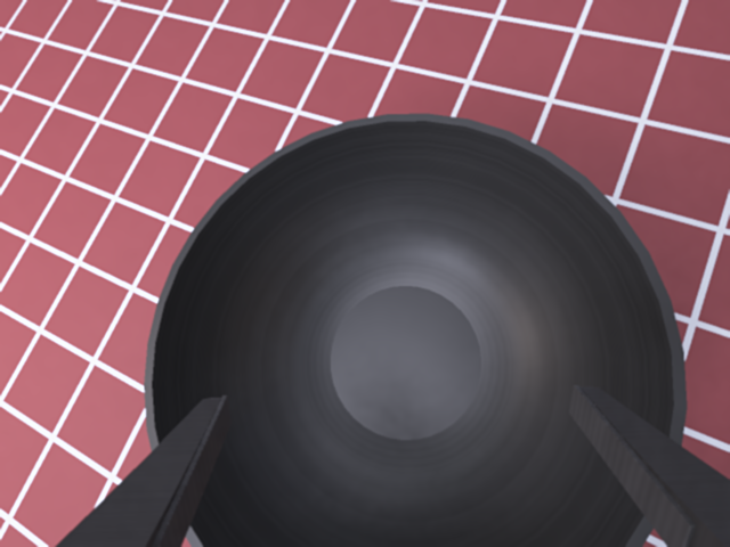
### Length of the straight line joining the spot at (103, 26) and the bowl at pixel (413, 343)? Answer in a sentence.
Measured point to point, the spot at (103, 26) and the bowl at pixel (413, 343) are 29 centimeters apart.

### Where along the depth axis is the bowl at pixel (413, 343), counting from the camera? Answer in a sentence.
The scene depth at the bowl at pixel (413, 343) is 18 centimeters.

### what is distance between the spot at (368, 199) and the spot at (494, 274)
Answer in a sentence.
Measured point to point, the spot at (368, 199) and the spot at (494, 274) are 6 centimeters apart.

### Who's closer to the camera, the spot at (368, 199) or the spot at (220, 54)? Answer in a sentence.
In this photo, of the spot at (368, 199) and the spot at (220, 54), the one closer to the camera is the spot at (368, 199).

